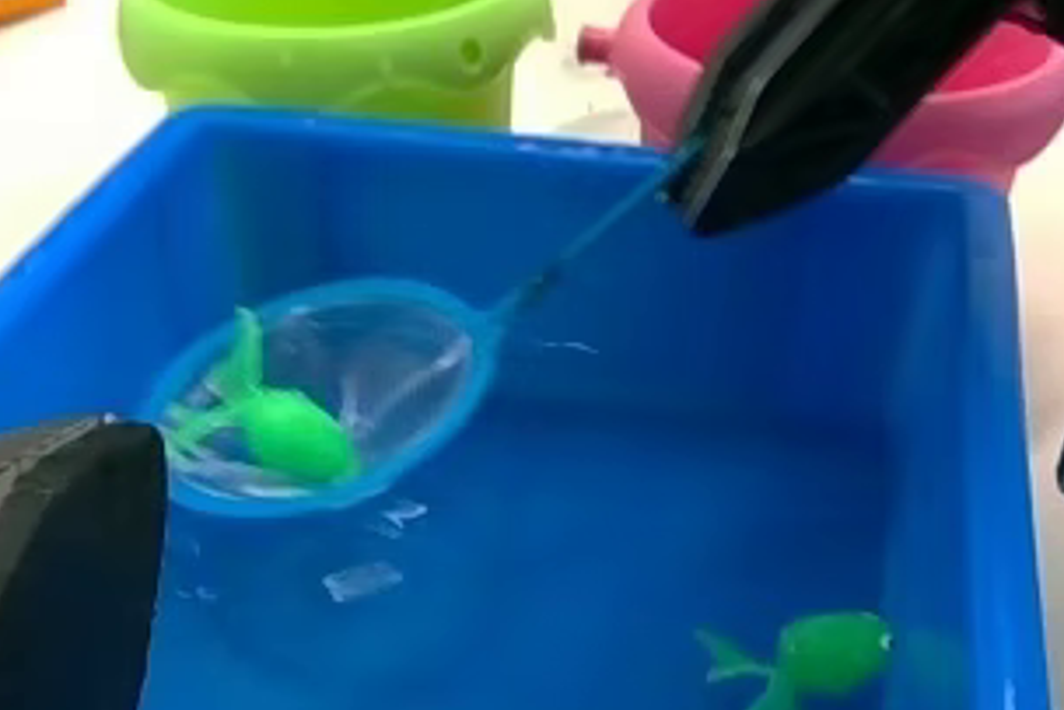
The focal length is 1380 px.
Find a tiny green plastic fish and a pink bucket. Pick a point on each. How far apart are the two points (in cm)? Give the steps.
Tiny green plastic fish: pixel (827, 652), depth ≈ 25.8 cm
Pink bucket: pixel (999, 110), depth ≈ 26.6 cm
Offset across the image ≈ 11.0 cm
Depth offset = 26.6 − 25.8 = 0.8 cm
Total distance = √(offset across the image² + depth offset²) = √(11.0² + 0.8²) = 11.0 cm
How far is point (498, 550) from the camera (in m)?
0.301
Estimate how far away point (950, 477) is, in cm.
23.1
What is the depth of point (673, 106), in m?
0.299
